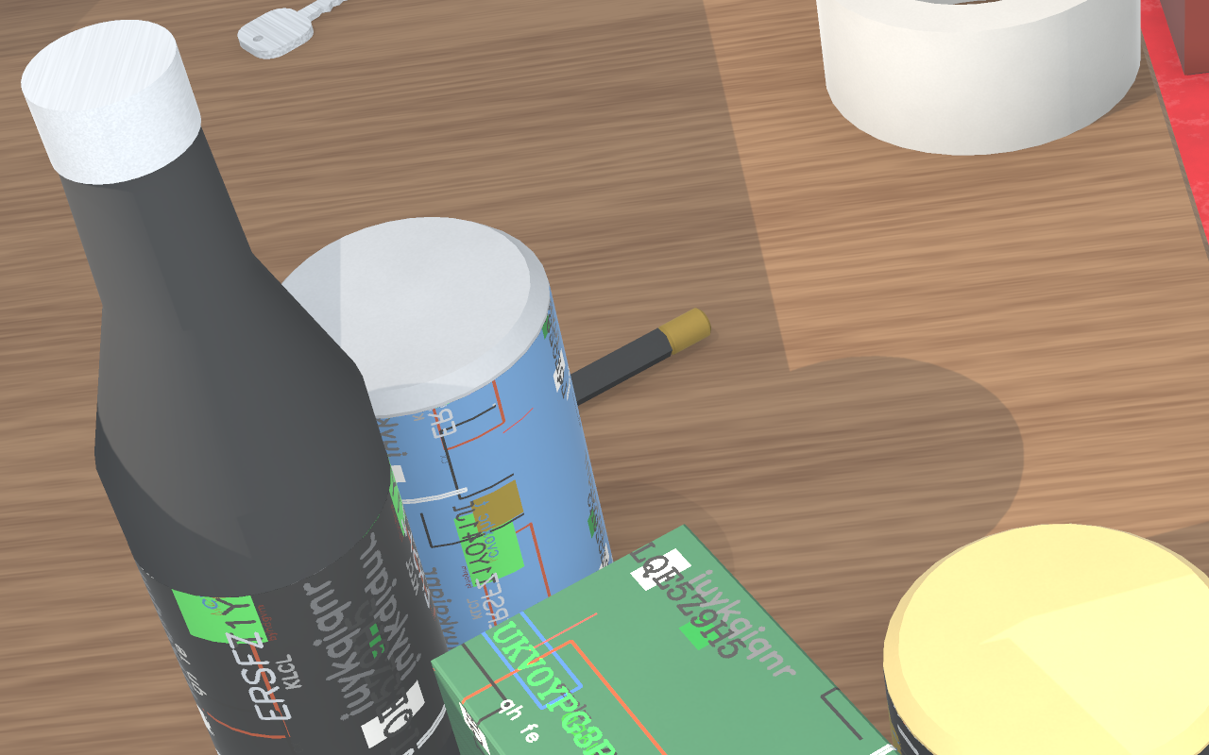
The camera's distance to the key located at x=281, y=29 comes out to 87 centimeters.
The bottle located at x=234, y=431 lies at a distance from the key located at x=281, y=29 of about 43 centimeters.
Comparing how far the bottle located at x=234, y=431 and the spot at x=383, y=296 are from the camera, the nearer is the bottle located at x=234, y=431.
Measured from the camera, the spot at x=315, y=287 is 57 centimeters away.
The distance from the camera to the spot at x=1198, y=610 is 54 centimeters.
